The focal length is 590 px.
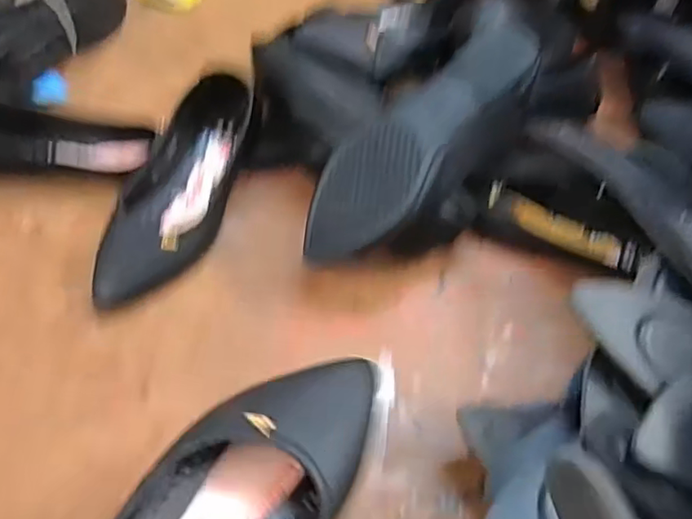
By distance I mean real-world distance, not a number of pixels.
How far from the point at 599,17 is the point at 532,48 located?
332 millimetres

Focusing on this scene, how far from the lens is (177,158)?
552 mm

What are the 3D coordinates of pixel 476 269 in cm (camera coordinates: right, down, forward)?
(11.8, 0.9, 53.2)

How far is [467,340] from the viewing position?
491mm

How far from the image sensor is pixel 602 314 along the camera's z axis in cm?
39.7

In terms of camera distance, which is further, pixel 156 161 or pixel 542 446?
pixel 156 161

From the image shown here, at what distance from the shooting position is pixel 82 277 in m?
0.500

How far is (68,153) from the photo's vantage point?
22.96 inches

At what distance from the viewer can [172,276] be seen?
1.687 feet

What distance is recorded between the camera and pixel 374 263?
525mm

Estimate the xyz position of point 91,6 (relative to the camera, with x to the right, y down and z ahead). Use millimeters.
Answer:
(-307, -306, 702)

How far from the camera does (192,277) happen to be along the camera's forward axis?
51.6 centimetres

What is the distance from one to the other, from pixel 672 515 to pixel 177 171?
1.508 ft

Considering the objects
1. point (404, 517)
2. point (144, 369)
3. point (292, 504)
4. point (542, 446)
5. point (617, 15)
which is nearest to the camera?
point (292, 504)

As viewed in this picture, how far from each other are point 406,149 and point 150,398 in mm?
279

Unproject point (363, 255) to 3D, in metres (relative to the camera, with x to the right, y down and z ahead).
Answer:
(0.016, -0.004, 0.526)

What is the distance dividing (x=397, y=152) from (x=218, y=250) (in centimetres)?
18.5

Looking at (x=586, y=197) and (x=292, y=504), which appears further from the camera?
(x=586, y=197)

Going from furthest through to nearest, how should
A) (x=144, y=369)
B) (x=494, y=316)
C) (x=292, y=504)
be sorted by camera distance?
1. (x=494, y=316)
2. (x=144, y=369)
3. (x=292, y=504)

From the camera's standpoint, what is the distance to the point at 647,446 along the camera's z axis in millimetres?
333

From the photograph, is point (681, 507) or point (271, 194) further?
point (271, 194)

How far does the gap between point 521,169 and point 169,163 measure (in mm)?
320

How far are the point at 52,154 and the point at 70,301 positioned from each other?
18.1cm
